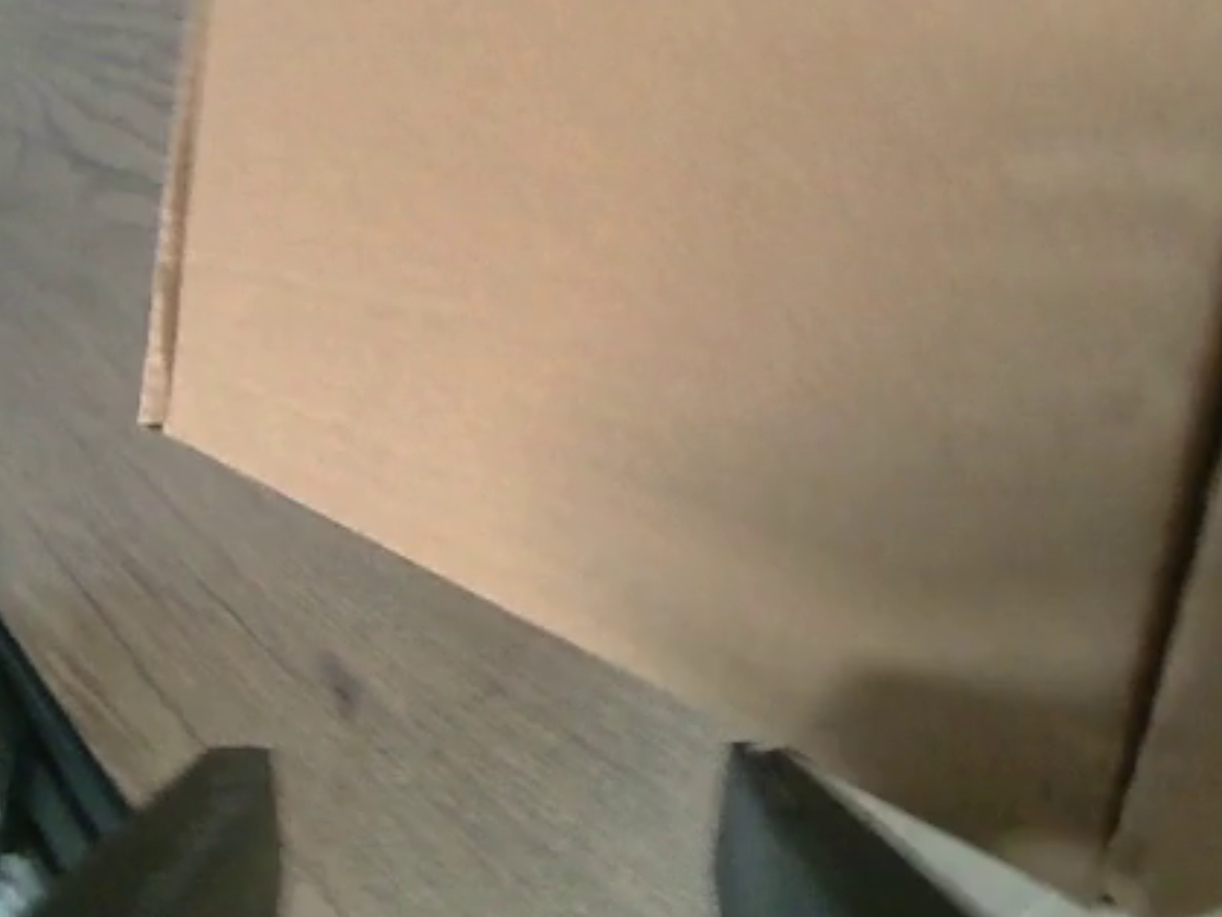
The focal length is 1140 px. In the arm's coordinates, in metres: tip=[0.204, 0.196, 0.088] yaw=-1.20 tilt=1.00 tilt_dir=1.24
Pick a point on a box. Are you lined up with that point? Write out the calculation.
Box: at (807, 231)
Going straight down, the gripper lands at: (689, 779)
Error right in the picture ~ 0.018 m
Error up in the picture ~ 0.051 m
Picture right, in the arm's axes = (cos(yaw), sin(yaw)) = (cos(-1.20), sin(-1.20)) = (0.362, -0.932)
Picture up, in the arm's axes = (-sin(yaw), cos(yaw)) = (0.932, 0.362)
Move = error right * picture right + error up * picture up = 0.018 * (0.362, -0.932) + 0.051 * (0.932, 0.362) = (0.054, 0.002) m
New position = tip + move = (0.204, 0.196) + (0.054, 0.002) = (0.258, 0.198) m
Length of the move = sqrt(0.054**2 + 0.002**2) = 0.054 m
Lined up (within 0.02 m)? 0.054 >= 0.02, so no
